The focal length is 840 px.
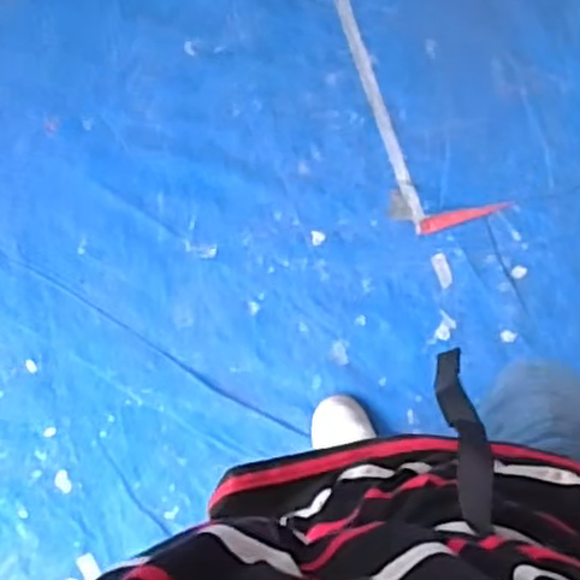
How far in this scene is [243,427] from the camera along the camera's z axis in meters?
1.471

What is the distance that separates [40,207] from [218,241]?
1.077ft

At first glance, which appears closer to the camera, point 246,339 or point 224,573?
point 224,573

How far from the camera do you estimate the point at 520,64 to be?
146.8 centimetres

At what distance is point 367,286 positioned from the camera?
1.477m

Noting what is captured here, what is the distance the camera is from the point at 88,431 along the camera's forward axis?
150.5cm

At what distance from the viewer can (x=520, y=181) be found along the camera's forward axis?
146.7 centimetres

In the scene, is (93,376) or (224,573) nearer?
(224,573)

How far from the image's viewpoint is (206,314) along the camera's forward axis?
1.503 meters

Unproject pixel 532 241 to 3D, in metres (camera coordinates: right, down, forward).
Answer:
(0.434, -0.087, 1.464)

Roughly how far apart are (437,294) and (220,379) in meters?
0.399

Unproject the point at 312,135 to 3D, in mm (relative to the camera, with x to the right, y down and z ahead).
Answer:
(43, -279, 1520)

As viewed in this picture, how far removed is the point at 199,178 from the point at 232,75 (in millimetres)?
205

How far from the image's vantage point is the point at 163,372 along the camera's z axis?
1.493 m

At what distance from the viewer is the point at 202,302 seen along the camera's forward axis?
150.6 cm

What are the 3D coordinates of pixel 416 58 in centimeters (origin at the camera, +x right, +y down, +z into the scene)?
(23.3, -42.3, 151.1)

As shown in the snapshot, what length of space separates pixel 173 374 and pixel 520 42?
0.850 metres

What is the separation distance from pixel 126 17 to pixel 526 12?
0.734 meters

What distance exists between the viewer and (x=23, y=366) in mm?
1533

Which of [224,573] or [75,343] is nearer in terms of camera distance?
[224,573]

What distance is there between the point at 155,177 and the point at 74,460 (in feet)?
1.667
